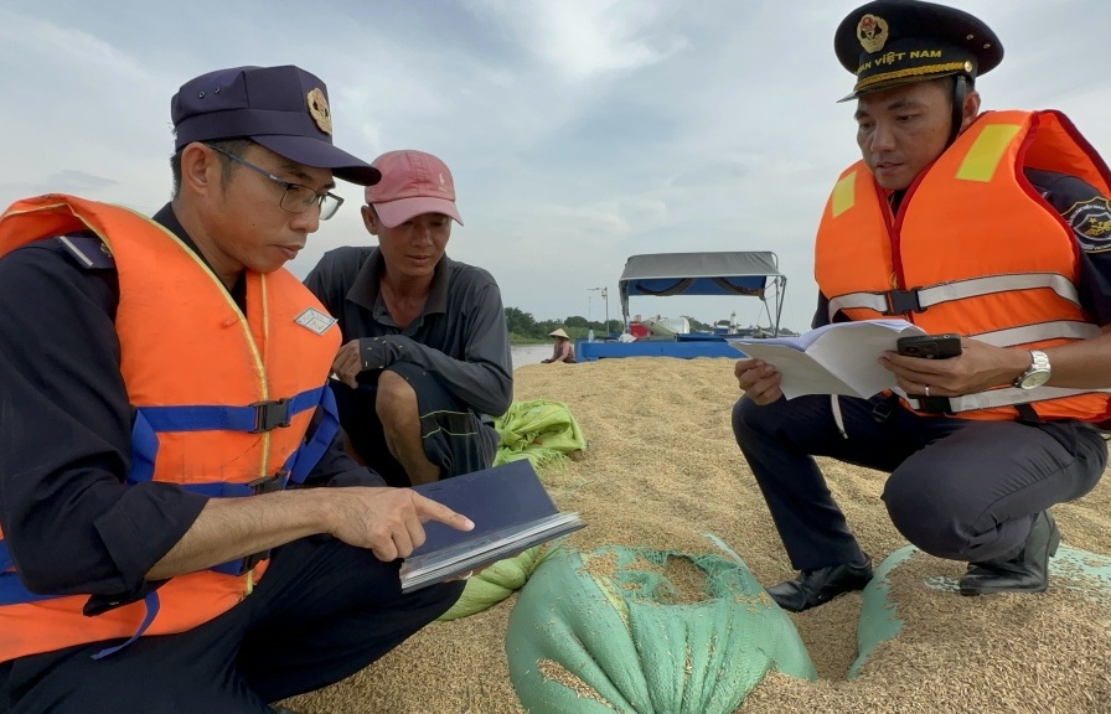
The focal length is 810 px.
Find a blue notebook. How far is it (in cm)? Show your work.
Pixel: (494, 520)
Endpoints: (402, 564), (547, 492)
Size in the image = sqrt((547 - 402)^2 + (564 - 492)^2) = 162 px
True size ≈ 25.4 cm
Distance from the camera = focal length * true size / size in the image = 810 * 25.4 / 162 = 127.0 cm
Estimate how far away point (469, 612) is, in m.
1.556
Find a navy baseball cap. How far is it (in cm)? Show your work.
Pixel: (267, 117)
Endpoints: (180, 89), (381, 174)
Size in the image = sqrt((381 - 180)^2 + (174 - 89)^2) = 218 px
True size ≈ 31.6 cm
Distance from the camera = focal length * true size / size in the image = 810 * 31.6 / 218 = 117.4 cm
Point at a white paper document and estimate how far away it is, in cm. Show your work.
Pixel: (832, 357)
Endpoints: (735, 347), (924, 332)
Size in the image = sqrt((924 - 735)^2 + (347 - 332)^2) = 190 px
True size ≈ 32.3 cm
Distance from the camera = focal length * true size / size in the image = 810 * 32.3 / 190 = 137.7 cm
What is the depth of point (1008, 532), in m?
1.343
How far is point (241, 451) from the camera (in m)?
1.170
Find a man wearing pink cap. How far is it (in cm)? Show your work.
Pixel: (414, 334)
Endpoints: (397, 153), (432, 480)
Size in the image = sqrt((432 - 397)^2 + (480 - 153)^2) = 329 px
True size ≈ 78.1 cm
Distance from the camera = focal length * true size / size in the image = 810 * 78.1 / 329 = 192.3 cm
